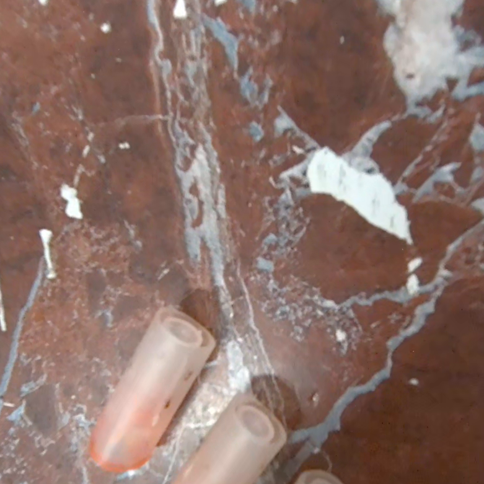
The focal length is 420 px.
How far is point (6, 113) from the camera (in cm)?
11.1
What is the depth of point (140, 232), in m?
0.11
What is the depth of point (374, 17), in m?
0.09
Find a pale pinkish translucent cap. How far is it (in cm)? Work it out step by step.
Pixel: (176, 346)
Endpoints: (120, 378), (176, 409)
Size in pixels = sqrt((176 - 120)**2 + (409 - 378)**2) = 64 px
Physical size ~ 1.4 cm
Distance from the camera = focal length * physical size / size in pixels = 420 * 1.4 / 64 = 9.2 cm
